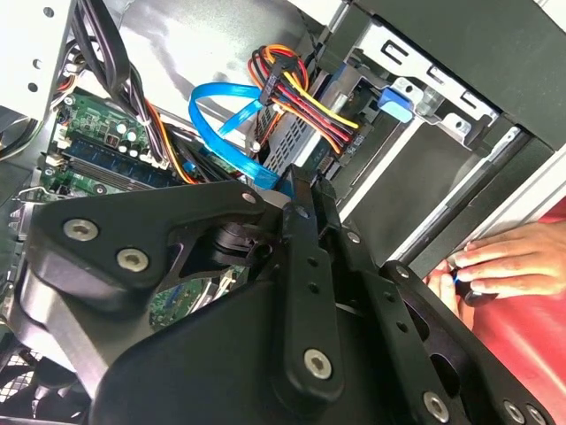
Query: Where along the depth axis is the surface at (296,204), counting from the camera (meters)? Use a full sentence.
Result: Relative to the camera, the surface at (296,204) sits at a depth of 0.125 meters.
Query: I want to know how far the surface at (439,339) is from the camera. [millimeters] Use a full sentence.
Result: In this image, the depth of the surface at (439,339) is roughly 103 millimeters.
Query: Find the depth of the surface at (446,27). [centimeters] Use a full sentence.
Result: In this image, the depth of the surface at (446,27) is roughly 13.6 centimeters.
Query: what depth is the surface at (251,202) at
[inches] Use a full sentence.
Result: The surface at (251,202) sits 4.4 inches from the camera.
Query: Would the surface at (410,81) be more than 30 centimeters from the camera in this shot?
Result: No
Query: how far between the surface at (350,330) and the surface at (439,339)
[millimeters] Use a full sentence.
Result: The surface at (350,330) and the surface at (439,339) are 33 millimeters apart.
